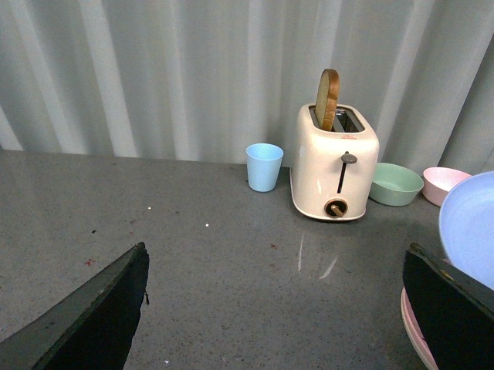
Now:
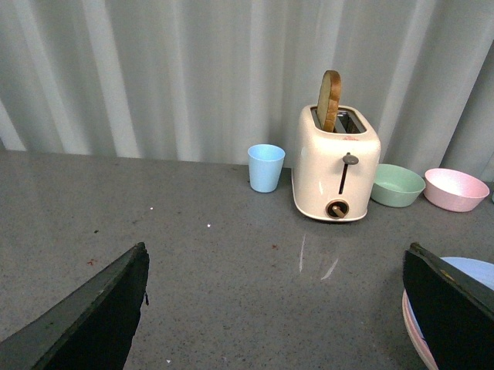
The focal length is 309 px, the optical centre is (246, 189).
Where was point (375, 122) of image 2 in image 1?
[373, 120]
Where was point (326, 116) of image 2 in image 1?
[324, 115]
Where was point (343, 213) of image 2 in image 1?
[342, 212]
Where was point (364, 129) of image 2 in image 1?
[363, 128]
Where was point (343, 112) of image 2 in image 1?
[342, 111]
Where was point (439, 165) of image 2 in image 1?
[438, 163]
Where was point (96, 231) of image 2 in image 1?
[93, 231]
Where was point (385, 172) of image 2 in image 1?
[384, 171]
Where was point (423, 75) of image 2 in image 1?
[421, 73]
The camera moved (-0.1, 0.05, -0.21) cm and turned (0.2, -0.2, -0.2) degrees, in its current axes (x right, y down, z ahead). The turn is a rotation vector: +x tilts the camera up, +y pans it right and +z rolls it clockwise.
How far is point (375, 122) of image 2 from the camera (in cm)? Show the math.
Same point in image 1: (373, 120)
Lens distortion: small
Without the rotation = (373, 120) rotated by (-0.2, 0.2, 0.2) degrees = (374, 121)
Shift in x = 374 - 375 = -1 px, too small to triangulate
Depth ≈ 68.2 cm
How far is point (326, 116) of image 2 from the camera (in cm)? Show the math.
Same point in image 1: (324, 115)
Lens distortion: small
Without the rotation = (324, 115) rotated by (-0.2, 0.2, 0.2) degrees = (325, 116)
Shift in x = 325 - 326 = -1 px, too small to triangulate
Depth ≈ 53.2 cm
